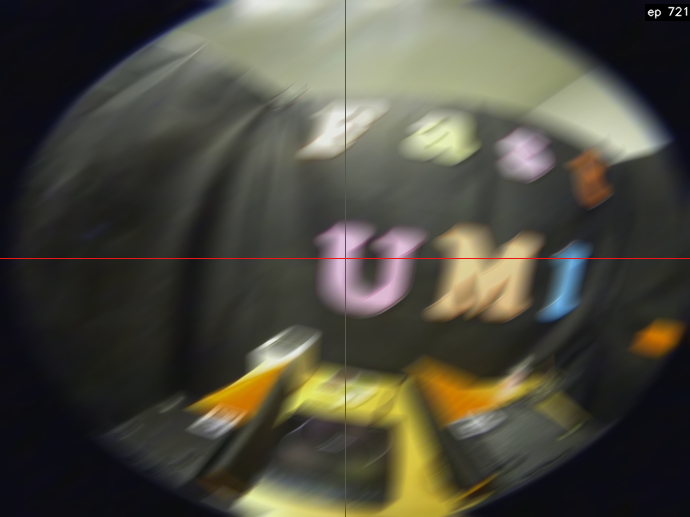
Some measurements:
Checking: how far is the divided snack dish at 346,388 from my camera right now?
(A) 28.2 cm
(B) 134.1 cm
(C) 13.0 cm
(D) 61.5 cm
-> D
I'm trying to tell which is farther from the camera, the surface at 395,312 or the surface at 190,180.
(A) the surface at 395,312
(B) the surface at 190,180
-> A
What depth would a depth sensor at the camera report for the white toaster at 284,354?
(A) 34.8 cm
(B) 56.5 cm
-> B
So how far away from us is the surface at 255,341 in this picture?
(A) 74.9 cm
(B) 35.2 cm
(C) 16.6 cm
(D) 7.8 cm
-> A
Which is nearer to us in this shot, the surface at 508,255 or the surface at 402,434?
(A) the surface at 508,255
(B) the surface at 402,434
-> B
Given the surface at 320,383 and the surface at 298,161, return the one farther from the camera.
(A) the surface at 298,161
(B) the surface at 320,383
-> A
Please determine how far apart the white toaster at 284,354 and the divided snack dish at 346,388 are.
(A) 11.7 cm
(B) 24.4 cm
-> B
